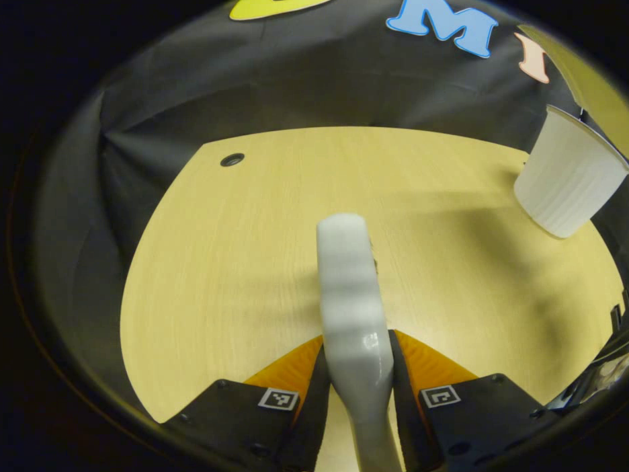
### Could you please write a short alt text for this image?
A gripper holds a white object upright above a light wooden table, with a white cup off to the right.

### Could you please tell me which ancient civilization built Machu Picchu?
The Inca

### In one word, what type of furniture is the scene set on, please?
Table

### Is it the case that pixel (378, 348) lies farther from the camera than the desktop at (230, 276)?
No.

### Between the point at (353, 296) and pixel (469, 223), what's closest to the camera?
I'd say the point at (353, 296).

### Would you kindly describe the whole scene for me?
A gripper with black and orange fingers is holding a smooth, pale object in front of the camera. Beyond it is a mostly empty wood-toned surface with a white ribbed cup on the right. Dark fabric hangs behind, with colorful cut-out letters along the top.

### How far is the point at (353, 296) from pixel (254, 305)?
150 millimetres or so.

